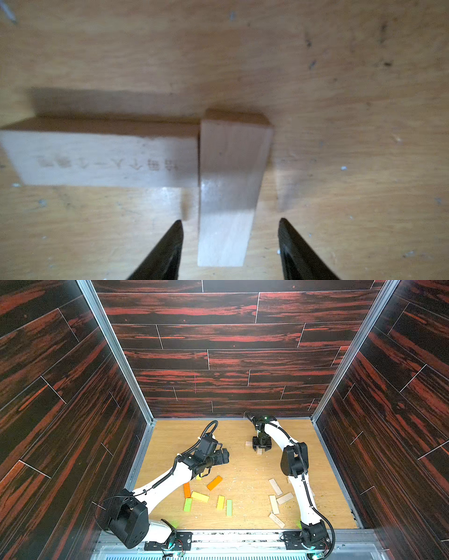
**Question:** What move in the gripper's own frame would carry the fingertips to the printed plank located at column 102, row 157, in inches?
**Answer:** 2 inches to the left, 2 inches up, 0 inches back

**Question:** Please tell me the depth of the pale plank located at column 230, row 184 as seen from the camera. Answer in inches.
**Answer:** 3 inches

